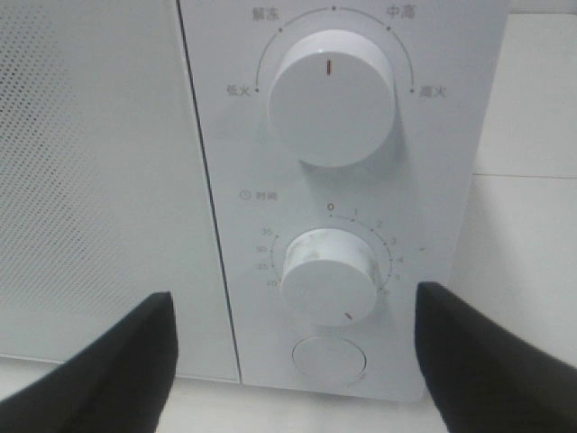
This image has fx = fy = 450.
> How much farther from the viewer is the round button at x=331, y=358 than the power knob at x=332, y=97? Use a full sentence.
The distance from the camera to the round button at x=331, y=358 minus the distance to the power knob at x=332, y=97 comes out to 95 mm.
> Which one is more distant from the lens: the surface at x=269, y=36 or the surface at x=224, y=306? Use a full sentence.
Checking the surface at x=269, y=36 against the surface at x=224, y=306, the farther from the camera turns out to be the surface at x=224, y=306.
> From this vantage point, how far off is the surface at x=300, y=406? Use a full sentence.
The surface at x=300, y=406 appears at a camera distance of 252 mm.
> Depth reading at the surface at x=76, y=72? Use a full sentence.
The camera sees the surface at x=76, y=72 at a depth of 154 mm.
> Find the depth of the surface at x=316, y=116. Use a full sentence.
The surface at x=316, y=116 sits 130 mm from the camera.
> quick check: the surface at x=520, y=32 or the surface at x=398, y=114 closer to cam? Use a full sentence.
Of the surface at x=520, y=32 and the surface at x=398, y=114, the camera is closer to the surface at x=398, y=114.
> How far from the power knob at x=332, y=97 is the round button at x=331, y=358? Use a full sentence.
The round button at x=331, y=358 and the power knob at x=332, y=97 are 143 mm apart.
